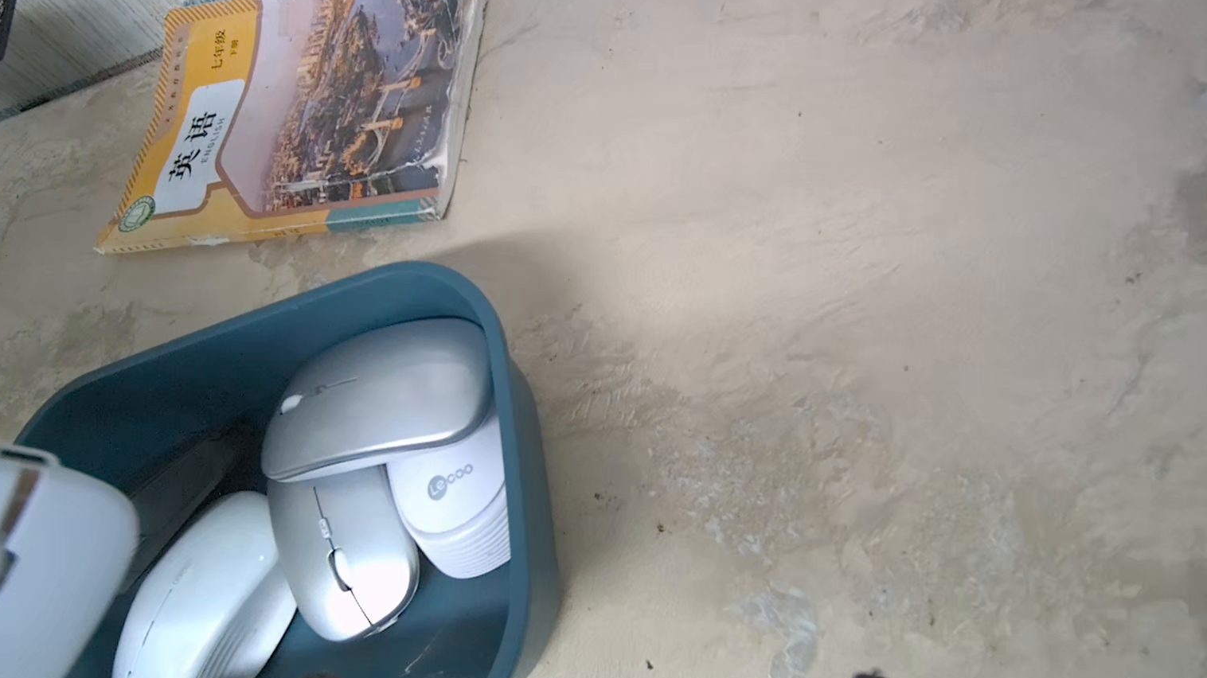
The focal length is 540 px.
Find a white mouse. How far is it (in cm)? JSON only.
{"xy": [212, 610], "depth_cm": 23.2}
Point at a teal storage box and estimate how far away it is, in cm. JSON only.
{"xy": [423, 676], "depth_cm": 22.5}
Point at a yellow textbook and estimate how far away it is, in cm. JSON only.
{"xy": [312, 89], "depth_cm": 35.0}
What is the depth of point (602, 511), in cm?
22.7
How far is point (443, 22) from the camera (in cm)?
32.9
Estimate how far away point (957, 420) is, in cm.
20.1
